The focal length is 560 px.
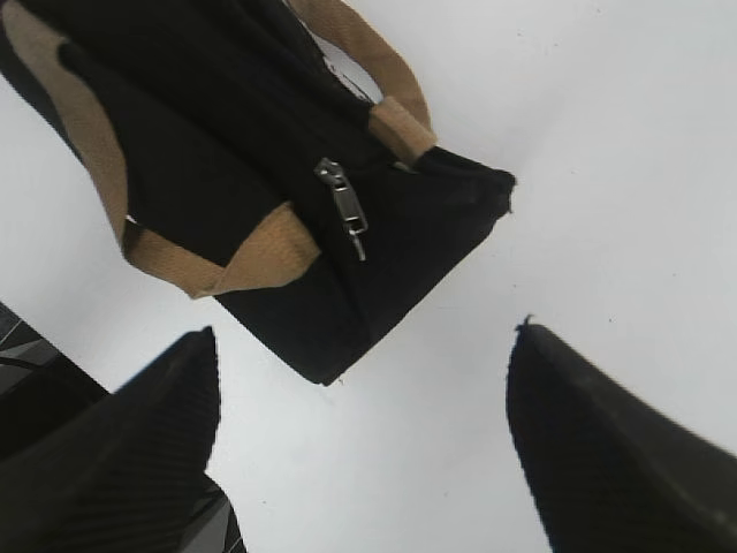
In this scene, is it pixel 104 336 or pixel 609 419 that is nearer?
pixel 609 419

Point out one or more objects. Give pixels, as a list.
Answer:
- bag (363, 334)

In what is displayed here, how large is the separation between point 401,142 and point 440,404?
0.701ft

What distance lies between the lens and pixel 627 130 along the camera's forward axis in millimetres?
391

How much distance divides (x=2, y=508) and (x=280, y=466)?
33.4cm

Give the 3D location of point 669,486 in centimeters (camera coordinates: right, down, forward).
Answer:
(3.5, 2.7, 6.7)

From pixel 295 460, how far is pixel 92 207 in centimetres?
21.7

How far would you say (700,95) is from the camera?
15.48 inches

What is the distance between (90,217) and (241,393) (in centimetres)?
15.6

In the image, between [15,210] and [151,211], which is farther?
[15,210]

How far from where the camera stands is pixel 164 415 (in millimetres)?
91

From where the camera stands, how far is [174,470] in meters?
0.096

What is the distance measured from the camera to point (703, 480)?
6.8 cm

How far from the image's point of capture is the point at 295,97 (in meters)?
0.229

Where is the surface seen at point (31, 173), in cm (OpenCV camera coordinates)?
(-22.8, -5.5, 38.3)

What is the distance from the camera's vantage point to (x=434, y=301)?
38.5 cm

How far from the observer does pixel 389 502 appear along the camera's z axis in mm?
378

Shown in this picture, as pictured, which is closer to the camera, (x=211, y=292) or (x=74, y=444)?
(x=74, y=444)
